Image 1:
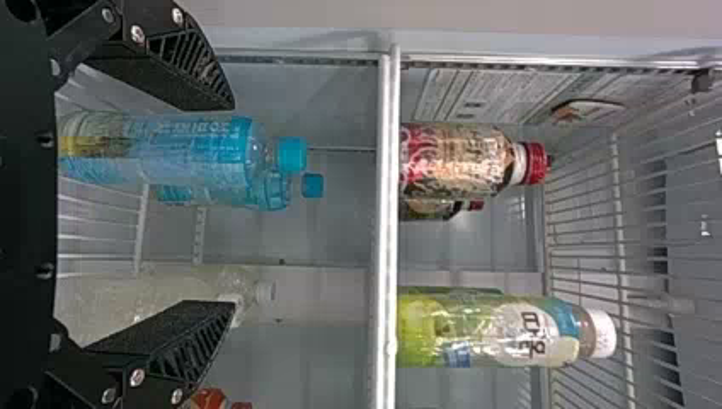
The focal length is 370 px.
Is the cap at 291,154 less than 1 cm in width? Nope
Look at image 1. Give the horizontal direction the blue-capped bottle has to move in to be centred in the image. right
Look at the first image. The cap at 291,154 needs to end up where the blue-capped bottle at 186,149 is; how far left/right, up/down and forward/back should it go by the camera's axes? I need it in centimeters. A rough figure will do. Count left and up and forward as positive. (9, 0, -1)
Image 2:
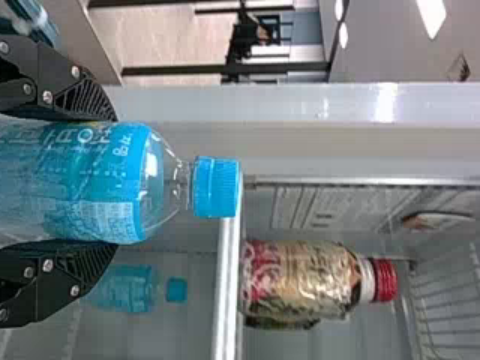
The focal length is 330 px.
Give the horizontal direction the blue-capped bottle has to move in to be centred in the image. right
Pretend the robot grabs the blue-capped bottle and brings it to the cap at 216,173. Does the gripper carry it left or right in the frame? right
